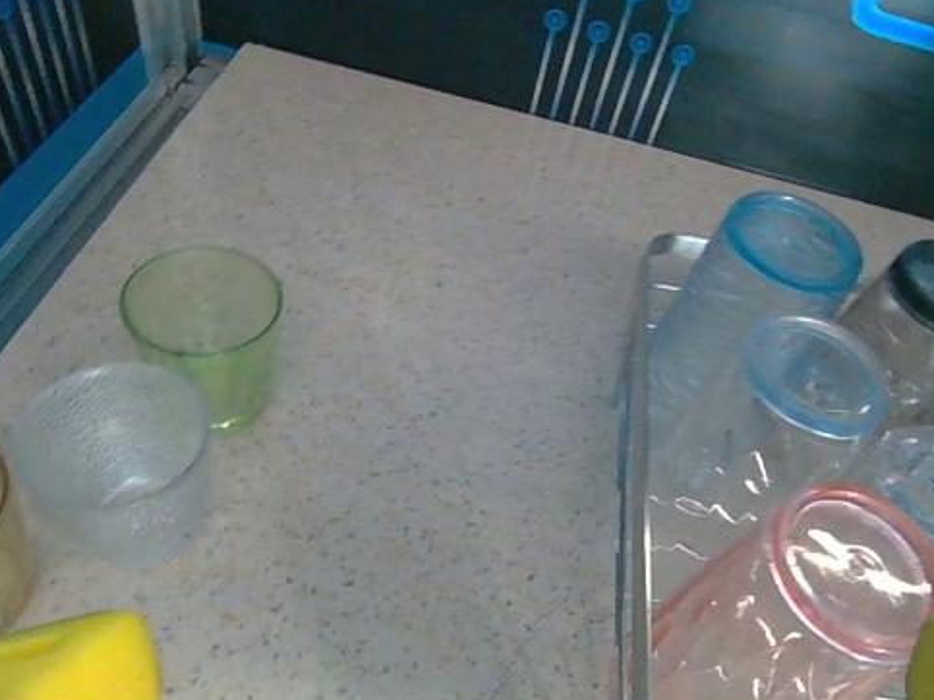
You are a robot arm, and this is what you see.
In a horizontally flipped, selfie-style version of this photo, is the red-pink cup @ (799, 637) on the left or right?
Left.

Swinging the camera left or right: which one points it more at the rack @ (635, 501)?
Right.

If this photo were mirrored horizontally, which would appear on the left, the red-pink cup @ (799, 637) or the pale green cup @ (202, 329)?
The red-pink cup.

